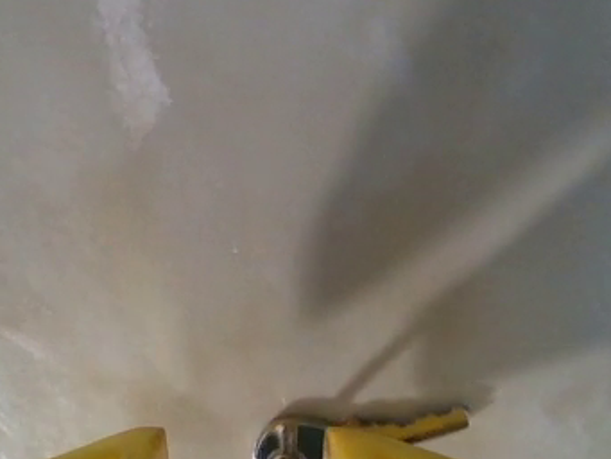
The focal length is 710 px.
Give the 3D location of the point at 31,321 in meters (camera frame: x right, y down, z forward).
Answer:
(-0.038, 0.013, 0.096)

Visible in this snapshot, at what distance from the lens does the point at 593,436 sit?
9.5 centimetres

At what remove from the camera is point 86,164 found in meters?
0.083

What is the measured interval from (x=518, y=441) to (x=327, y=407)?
2.5 cm

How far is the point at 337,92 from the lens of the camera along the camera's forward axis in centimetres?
7.6

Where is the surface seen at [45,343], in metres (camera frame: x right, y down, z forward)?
(-0.037, 0.016, 0.098)

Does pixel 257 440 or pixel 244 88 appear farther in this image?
pixel 257 440

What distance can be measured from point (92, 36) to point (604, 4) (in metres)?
0.053

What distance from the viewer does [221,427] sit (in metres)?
0.101

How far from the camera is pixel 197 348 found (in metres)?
0.095

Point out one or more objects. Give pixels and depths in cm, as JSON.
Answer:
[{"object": "key", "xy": [421, 427], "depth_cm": 9.6}]

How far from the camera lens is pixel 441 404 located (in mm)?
95

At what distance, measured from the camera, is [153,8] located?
0.242ft

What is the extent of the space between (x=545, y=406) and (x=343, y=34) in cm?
5.4

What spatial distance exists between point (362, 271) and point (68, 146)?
0.127 feet

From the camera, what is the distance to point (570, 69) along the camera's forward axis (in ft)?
0.239

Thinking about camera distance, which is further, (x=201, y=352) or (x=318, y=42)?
(x=201, y=352)
